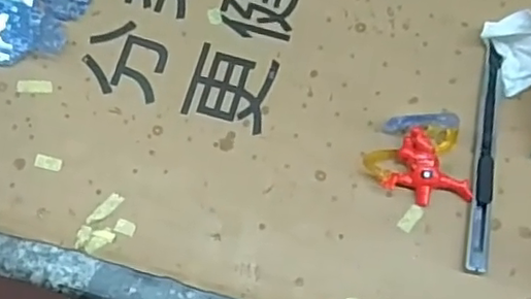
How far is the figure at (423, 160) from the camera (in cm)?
35.6
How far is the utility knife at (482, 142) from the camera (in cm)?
36.2
